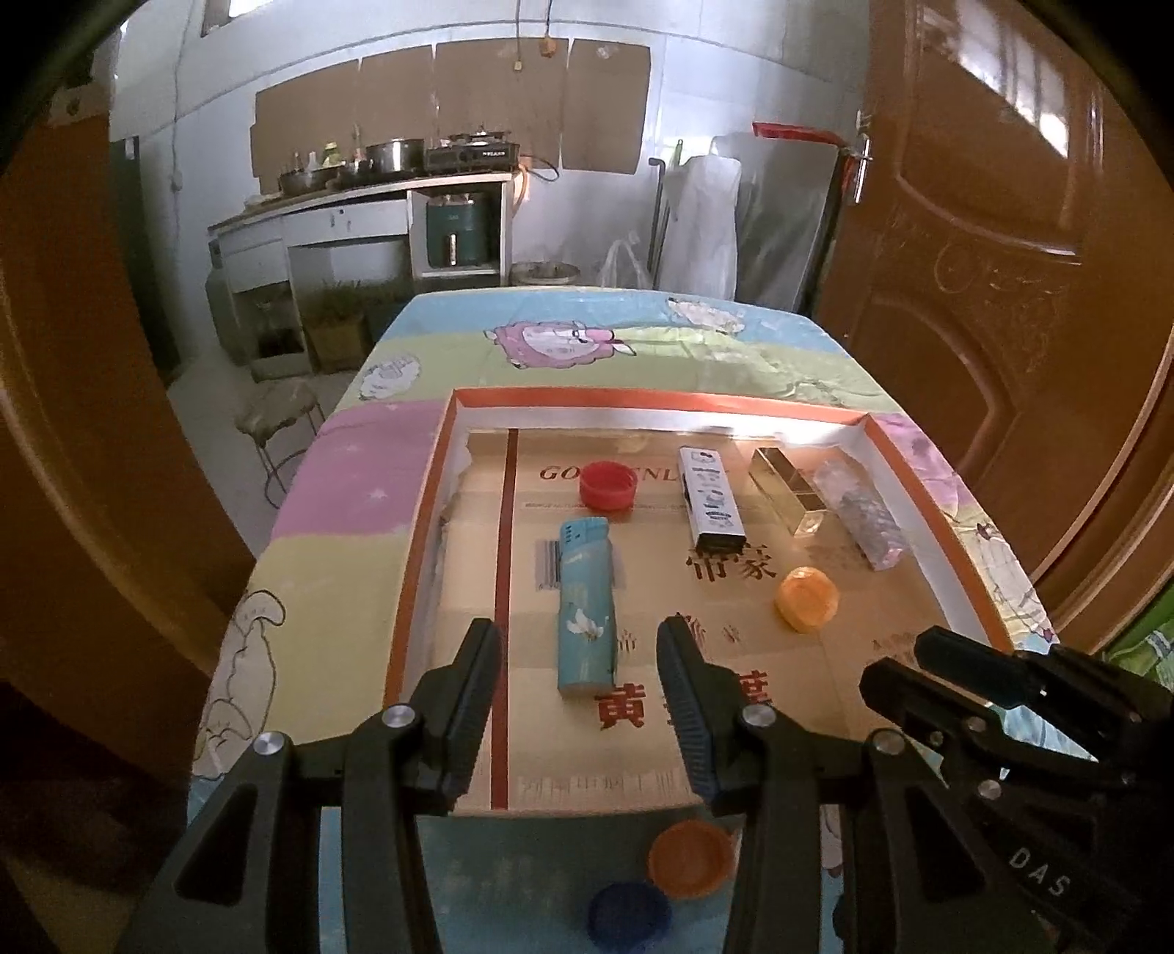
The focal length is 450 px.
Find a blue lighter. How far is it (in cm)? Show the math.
Location: (585, 602)
Opposite edges: (559, 606), (614, 606)
Size in the image = 614 - 559 = 55 px
Actual size: about 2.2 cm
Distance from the camera = focal length * actual size / size in the image = 450 * 2.2 / 55 = 18.0 cm
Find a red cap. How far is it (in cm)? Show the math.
Location: (607, 485)
Opposite edges: (580, 486), (636, 486)
Size in the image = 636 - 580 = 56 px
Actual size: about 2.9 cm
Distance from the camera = focal length * actual size / size in the image = 450 * 2.9 / 56 = 23.3 cm
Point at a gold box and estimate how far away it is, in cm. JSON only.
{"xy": [789, 489], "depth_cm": 23.3}
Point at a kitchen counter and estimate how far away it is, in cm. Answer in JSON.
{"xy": [367, 193], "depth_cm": 107.5}
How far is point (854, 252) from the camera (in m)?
0.751
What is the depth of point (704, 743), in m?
0.075
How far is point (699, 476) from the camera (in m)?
0.242
